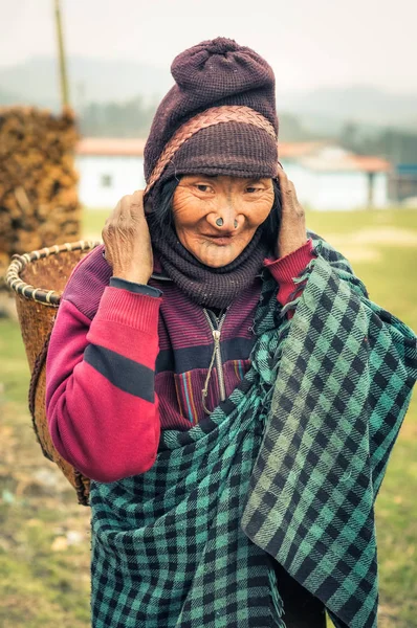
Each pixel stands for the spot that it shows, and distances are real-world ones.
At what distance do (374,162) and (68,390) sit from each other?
55674 millimetres

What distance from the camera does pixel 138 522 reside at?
70.8 inches

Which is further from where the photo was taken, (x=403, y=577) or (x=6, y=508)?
(x=6, y=508)

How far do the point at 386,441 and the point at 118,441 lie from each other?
697 mm

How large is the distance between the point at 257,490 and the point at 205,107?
0.92m

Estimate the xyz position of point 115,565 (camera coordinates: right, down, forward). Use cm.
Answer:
(-25, 69, 187)

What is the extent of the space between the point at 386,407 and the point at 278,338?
327 mm

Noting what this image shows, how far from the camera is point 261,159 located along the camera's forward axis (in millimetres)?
1634

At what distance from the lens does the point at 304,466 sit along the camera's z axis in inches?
64.9

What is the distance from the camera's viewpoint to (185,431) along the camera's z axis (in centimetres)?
169

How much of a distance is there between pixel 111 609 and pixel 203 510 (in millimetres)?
492

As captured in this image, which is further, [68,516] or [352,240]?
[352,240]

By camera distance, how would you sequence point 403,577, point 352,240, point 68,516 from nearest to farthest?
point 403,577 → point 68,516 → point 352,240

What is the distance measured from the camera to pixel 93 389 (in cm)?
152

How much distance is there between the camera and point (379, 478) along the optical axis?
180 cm

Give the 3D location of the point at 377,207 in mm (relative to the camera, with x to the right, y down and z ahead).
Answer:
(10116, -6358, 40656)

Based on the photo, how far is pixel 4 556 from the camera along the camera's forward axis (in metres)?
3.37

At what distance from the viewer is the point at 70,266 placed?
2.48 m

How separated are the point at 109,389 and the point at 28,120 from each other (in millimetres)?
7427

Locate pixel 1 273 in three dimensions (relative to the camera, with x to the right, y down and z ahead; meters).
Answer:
(-2.62, -0.51, 8.60)

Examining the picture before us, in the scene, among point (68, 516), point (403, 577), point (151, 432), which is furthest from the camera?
point (68, 516)

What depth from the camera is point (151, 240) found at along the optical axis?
5.64 feet

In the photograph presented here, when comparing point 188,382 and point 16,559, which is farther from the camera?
point 16,559
